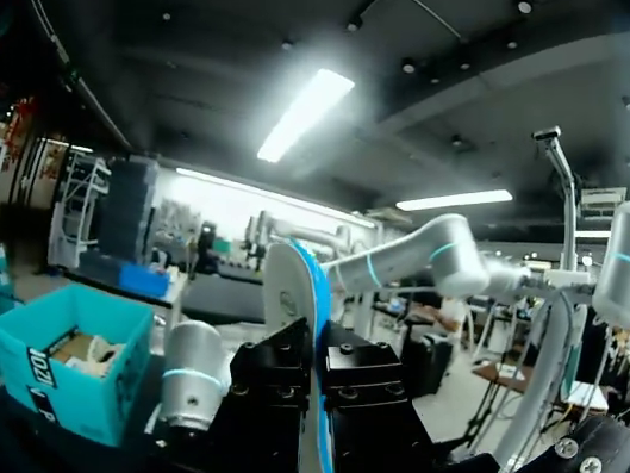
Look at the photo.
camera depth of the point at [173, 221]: 4.43 metres
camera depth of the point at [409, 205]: 4.36 metres
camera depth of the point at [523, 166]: 2.63 metres
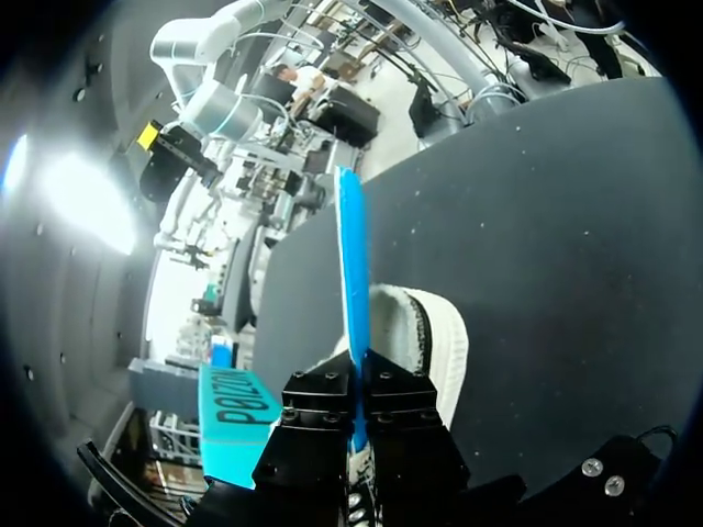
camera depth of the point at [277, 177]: 3.46 metres
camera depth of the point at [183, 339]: 3.97 metres
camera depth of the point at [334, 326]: 0.29 metres
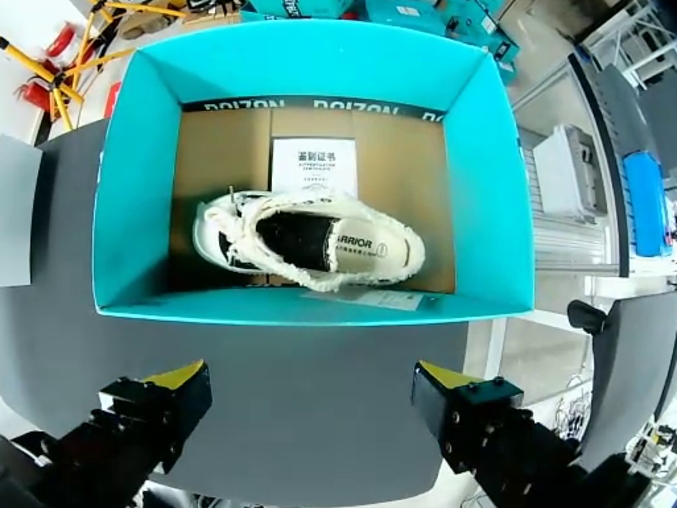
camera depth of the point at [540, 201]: 1.15 metres
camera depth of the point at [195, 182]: 0.33 metres
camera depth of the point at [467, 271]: 0.33 metres
